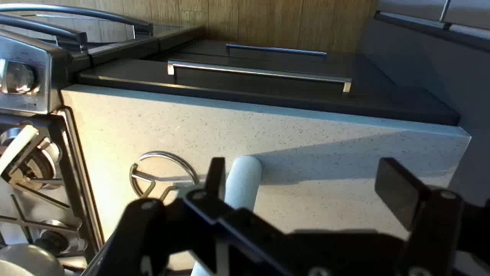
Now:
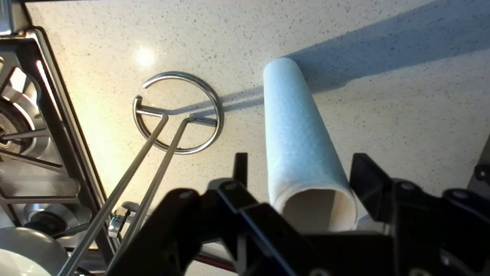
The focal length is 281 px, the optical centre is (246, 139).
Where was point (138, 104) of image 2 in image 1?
[134, 170]
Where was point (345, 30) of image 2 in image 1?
[298, 145]
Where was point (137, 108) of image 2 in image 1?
[133, 172]
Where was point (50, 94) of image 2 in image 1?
[68, 154]
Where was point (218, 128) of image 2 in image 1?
hidden
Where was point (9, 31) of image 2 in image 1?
[46, 111]
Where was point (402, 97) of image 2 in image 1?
[346, 200]
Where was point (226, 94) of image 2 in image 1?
[202, 173]
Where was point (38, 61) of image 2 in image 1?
[63, 131]
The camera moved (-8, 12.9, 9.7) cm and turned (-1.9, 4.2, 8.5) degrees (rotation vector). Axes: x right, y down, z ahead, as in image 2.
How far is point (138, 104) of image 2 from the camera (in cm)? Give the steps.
In image 1: (134, 170)
Lens distortion: small
With the camera's turn undone = (134, 170) rotated by (1.9, -4.2, -8.5) degrees = (115, 180)
Parallax in y = 180 - 104 = 76 px
Pixels from centre = 180 - 139 = 41 px
Depth = (focal length × move down - pixels from centre × move ahead) / parallax = (281 × 12.9 - 41 × 9.7) / 76 = (3624.9 - 397.7) / 76 = 3227.2 / 76 = 42.5 cm
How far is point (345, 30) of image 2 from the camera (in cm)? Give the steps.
In image 1: (298, 145)
Lens distortion: small
With the camera's turn undone = (298, 145) rotated by (1.9, -4.2, -8.5) degrees = (277, 130)
Parallax in y = 130 - 30 = 100 px
Pixels from centre = 130 - 139 = -9 px
Depth = (focal length × move down - pixels from centre × move ahead) / parallax = (281 × 12.9 - (-9) × 9.7) / 100 = (3624.9 - (-87.3)) / 100 = 3712.2 / 100 = 37.1 cm
